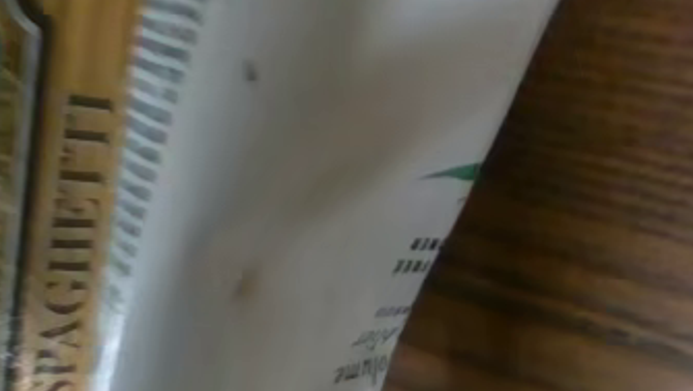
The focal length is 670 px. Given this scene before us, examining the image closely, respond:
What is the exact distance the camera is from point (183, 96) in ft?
0.201

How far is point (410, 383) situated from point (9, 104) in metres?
0.080

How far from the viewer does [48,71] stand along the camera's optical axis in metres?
0.092

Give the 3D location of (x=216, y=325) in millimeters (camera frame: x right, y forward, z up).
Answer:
(-14, 68, -14)

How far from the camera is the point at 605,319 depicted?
10.9 centimetres

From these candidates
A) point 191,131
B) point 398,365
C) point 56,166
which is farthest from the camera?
point 398,365

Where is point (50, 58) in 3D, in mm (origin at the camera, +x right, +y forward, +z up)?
(-42, 92, 20)

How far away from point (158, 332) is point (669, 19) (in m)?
0.082

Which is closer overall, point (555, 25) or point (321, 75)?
point (321, 75)

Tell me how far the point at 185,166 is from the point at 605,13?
69mm

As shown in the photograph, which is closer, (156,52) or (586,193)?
(156,52)

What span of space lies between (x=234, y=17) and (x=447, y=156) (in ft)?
0.117

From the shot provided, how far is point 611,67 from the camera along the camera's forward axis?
10.4 cm

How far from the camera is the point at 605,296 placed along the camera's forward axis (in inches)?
4.27

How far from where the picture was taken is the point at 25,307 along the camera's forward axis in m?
0.101

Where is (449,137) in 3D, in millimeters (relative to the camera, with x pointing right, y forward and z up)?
(12, 83, 7)

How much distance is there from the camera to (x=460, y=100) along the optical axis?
7.9 cm

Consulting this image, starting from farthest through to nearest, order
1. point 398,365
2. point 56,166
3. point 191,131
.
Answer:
point 398,365
point 56,166
point 191,131

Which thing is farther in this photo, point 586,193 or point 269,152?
point 586,193

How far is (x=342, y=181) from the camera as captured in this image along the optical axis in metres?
0.073

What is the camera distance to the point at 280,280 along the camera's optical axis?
7.2 centimetres

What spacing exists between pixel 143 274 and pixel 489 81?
0.145 feet

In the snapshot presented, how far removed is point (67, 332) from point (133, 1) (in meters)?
0.054
